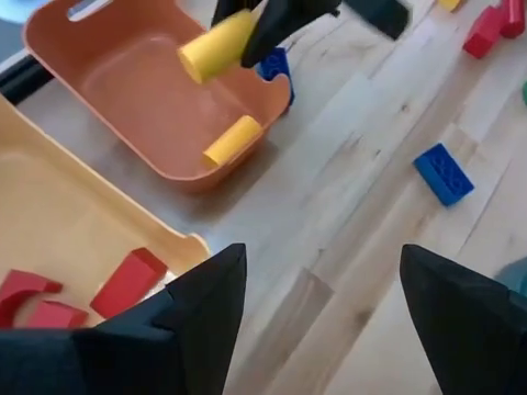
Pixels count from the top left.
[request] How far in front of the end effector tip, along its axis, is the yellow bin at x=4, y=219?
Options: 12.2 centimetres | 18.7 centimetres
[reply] 18.7 centimetres
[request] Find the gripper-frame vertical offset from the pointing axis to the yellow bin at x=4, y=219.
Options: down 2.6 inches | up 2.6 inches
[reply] down 2.6 inches
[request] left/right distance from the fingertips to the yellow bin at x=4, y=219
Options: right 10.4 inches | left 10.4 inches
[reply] left 10.4 inches
